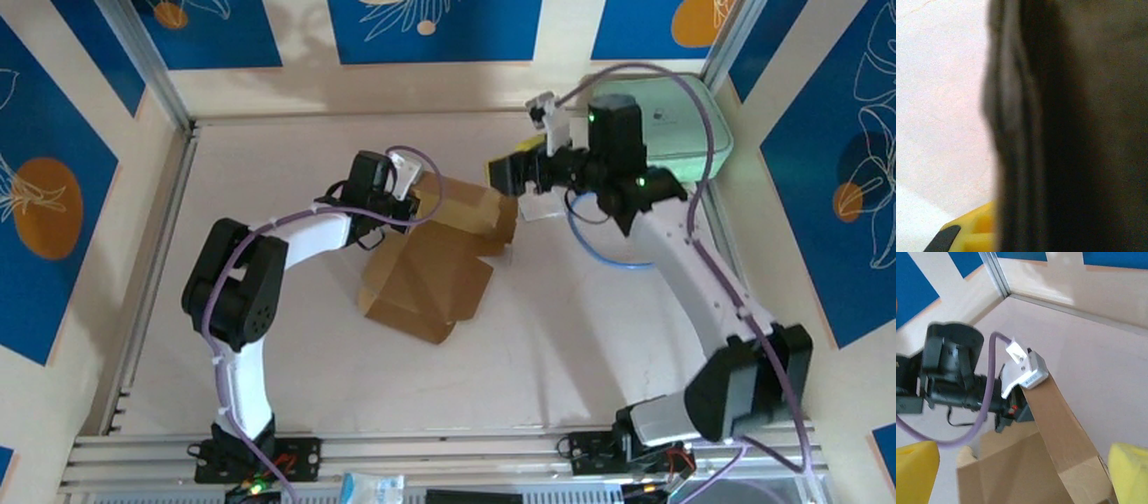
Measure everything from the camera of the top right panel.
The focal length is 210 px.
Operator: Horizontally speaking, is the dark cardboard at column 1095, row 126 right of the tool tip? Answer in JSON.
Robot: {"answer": true}
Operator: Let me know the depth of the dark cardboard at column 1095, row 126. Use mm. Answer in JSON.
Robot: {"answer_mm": 173}
